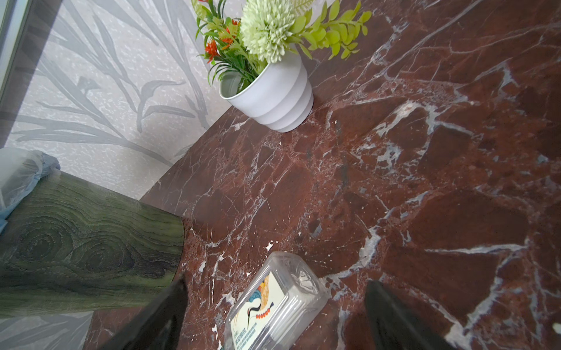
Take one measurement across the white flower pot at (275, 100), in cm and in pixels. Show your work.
Physical size: about 11.4 cm
Opposite edges: (238, 109), (309, 83)
Size in the image = sqrt((309 - 238)^2 + (109 - 83)^2) = 76 px
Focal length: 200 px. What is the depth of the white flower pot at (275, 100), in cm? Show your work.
Depth = focal length * physical size / size in the image = 200 * 11.4 / 76 = 30.0 cm
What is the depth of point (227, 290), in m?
0.300
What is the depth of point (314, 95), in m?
0.342
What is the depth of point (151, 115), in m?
0.556
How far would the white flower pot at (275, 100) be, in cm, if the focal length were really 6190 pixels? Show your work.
Depth = focal length * physical size / size in the image = 6190 * 11.4 / 76 = 928.5 cm
